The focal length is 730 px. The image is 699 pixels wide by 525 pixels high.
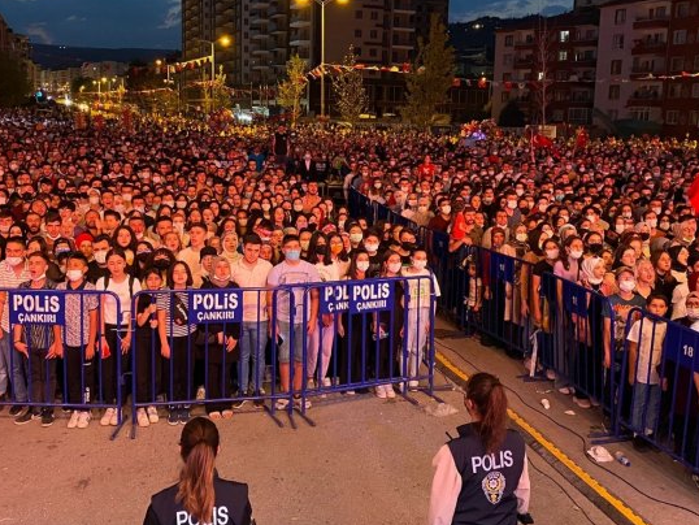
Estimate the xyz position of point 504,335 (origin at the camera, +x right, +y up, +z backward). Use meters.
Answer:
(2.07, -0.98, -9.86)

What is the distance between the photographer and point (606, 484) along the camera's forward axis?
6.36 m

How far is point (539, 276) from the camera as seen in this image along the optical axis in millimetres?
8753

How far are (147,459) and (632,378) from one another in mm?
4555

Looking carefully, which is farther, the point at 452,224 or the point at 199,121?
the point at 199,121

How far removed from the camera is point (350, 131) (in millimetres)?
44851

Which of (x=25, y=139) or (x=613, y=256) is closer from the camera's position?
(x=613, y=256)

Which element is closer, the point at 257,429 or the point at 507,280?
the point at 257,429

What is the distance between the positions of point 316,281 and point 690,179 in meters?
16.9

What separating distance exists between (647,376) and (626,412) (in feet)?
2.04

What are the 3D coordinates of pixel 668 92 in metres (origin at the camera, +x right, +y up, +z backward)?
(27.17, 14.49, -62.24)

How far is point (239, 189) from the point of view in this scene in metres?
15.4

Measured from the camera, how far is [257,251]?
793 cm

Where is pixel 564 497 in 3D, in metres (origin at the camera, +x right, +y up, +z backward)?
(1.77, -1.93, -6.18)

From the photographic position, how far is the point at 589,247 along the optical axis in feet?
29.1

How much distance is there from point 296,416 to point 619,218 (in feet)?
24.3

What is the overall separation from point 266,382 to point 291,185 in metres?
8.46

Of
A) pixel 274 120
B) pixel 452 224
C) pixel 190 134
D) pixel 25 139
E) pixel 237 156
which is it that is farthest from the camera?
pixel 274 120

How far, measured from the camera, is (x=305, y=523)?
18.4ft

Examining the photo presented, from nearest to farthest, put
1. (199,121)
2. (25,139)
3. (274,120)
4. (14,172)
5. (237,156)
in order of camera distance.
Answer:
(14,172)
(237,156)
(25,139)
(274,120)
(199,121)

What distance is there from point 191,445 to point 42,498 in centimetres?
330

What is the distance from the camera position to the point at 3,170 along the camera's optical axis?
1678cm

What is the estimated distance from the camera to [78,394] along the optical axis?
728 cm
